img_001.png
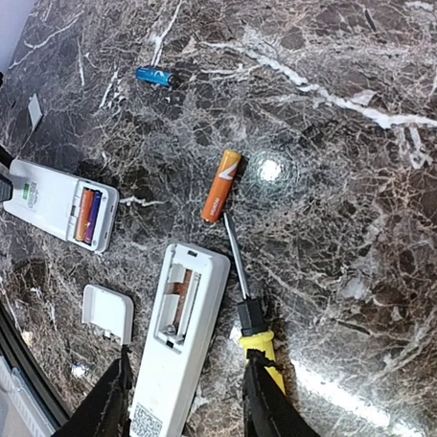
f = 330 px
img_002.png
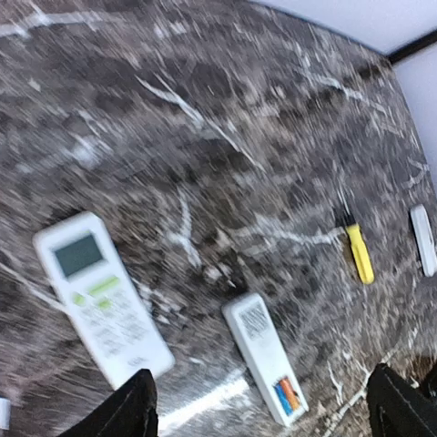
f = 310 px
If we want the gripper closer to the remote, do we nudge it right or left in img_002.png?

left

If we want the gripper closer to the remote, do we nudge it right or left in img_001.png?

left

